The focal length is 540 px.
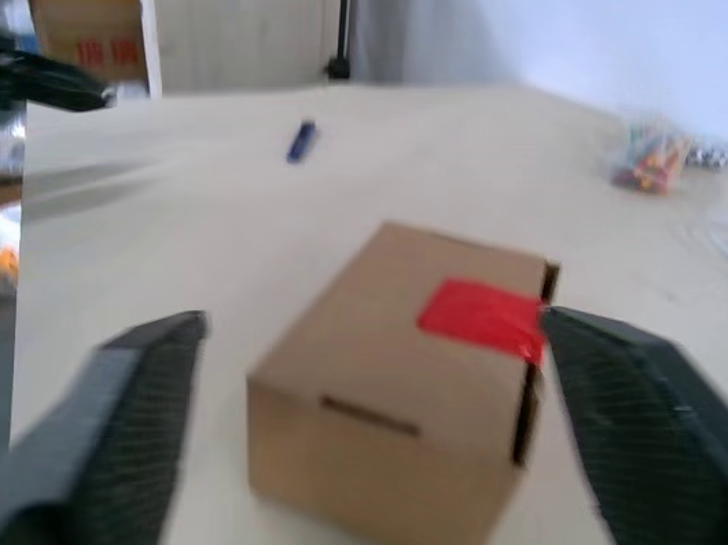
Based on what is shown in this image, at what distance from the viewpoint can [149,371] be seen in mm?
73

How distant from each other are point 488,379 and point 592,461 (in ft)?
0.34

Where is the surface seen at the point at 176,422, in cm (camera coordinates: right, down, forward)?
(-3.0, 2.4, 8.3)

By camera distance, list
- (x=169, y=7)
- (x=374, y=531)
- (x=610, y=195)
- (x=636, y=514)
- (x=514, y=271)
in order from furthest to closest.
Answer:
(x=169, y=7)
(x=610, y=195)
(x=514, y=271)
(x=374, y=531)
(x=636, y=514)

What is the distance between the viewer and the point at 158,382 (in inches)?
2.98

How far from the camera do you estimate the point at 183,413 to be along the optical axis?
8.9 cm

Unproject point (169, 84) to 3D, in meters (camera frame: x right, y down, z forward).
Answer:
(-0.369, -0.357, 1.005)

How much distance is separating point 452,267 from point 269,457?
0.13 metres

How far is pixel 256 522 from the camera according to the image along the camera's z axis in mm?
197

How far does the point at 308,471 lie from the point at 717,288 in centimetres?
35.8

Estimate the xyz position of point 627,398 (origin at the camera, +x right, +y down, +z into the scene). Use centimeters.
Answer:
(3.7, 1.8, 7.4)

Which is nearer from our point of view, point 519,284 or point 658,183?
point 519,284

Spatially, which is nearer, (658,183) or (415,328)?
(415,328)

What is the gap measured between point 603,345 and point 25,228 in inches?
16.31

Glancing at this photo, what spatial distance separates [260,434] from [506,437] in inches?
3.31

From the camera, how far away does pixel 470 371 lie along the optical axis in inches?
7.59

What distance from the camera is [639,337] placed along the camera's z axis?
0.259 ft

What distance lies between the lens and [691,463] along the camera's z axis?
63 millimetres

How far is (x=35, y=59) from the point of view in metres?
0.39

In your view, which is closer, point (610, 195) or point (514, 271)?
point (514, 271)

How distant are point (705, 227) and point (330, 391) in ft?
1.50

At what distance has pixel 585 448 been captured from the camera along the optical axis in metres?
0.09

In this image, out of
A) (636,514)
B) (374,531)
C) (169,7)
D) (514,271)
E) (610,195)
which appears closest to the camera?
(636,514)
